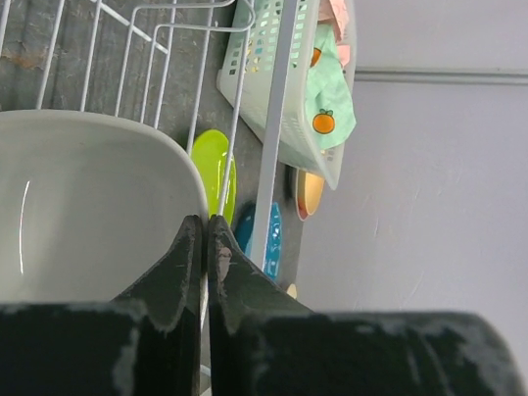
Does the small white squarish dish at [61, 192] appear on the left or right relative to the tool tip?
left
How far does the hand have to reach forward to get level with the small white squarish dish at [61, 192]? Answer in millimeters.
21 mm
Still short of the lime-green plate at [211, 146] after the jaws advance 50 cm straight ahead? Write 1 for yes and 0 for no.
0
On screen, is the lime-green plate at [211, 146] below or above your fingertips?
above
